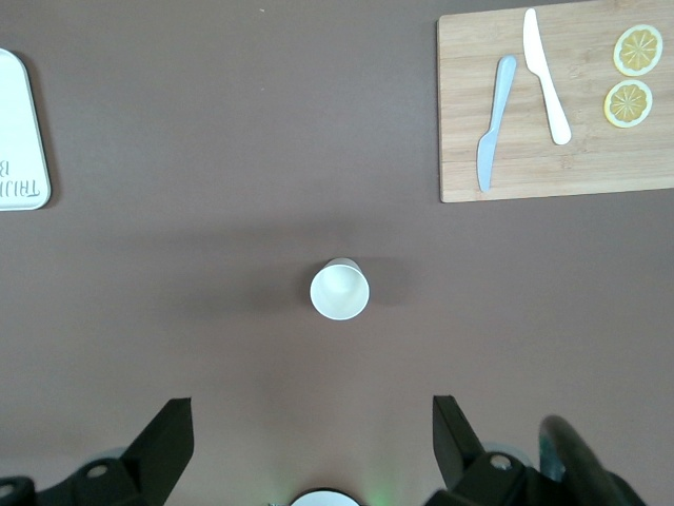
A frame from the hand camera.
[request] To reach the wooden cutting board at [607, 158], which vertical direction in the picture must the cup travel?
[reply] Up.
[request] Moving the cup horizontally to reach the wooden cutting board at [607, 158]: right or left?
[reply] Right.
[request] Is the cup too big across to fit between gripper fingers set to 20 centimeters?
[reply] No.
